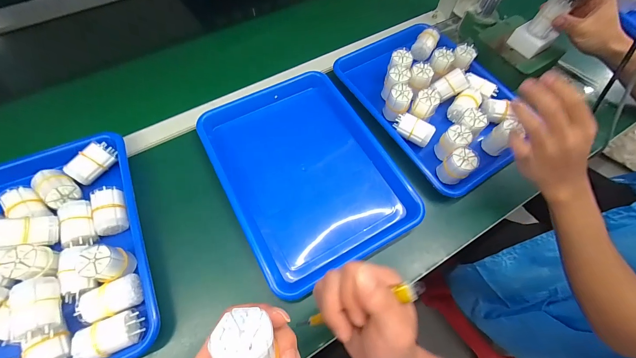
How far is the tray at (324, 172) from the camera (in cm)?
44.0
